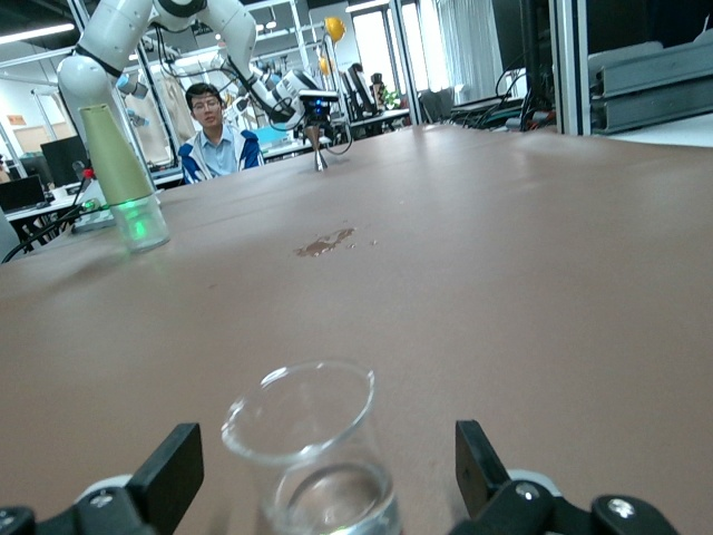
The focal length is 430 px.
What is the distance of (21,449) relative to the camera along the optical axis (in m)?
0.255

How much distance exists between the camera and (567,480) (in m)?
0.156

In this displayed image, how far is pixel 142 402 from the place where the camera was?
0.893ft

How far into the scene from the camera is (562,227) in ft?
1.266

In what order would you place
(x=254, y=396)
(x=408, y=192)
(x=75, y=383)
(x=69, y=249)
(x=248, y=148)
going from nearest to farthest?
(x=254, y=396) → (x=75, y=383) → (x=408, y=192) → (x=69, y=249) → (x=248, y=148)

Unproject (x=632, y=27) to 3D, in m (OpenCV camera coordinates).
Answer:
(0.630, -0.557, 0.985)

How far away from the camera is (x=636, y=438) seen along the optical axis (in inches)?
6.52

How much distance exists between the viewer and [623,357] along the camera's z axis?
210mm

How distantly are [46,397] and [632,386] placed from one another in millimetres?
371

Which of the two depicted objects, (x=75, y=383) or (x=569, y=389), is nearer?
(x=569, y=389)

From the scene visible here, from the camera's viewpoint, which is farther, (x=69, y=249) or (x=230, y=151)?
(x=230, y=151)

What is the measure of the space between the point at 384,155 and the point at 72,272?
0.769 metres

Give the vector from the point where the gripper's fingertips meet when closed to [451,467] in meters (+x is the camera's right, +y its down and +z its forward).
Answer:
(0.048, 0.020, 0.009)

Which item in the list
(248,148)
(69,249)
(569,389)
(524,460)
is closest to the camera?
(524,460)

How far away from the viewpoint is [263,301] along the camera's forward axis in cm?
38.6

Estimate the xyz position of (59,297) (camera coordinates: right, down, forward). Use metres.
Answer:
(-0.399, 0.037, 0.569)

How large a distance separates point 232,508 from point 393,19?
6.129 ft

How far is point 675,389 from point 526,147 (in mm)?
694

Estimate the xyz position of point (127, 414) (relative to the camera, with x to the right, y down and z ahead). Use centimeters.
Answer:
(-14.3, 8.9, 26.4)

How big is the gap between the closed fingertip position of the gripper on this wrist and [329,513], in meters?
0.034

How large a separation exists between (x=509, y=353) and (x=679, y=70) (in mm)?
808

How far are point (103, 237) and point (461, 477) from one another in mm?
1030

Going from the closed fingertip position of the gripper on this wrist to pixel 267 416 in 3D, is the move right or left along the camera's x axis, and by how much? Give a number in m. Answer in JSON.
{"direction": "left", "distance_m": 0.038}

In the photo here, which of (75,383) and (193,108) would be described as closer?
(75,383)

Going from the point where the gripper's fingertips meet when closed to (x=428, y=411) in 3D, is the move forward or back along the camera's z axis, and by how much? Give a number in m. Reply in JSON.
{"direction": "forward", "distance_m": 0.043}

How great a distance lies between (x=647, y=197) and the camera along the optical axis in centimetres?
40.7

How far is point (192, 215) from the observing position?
3.138 ft
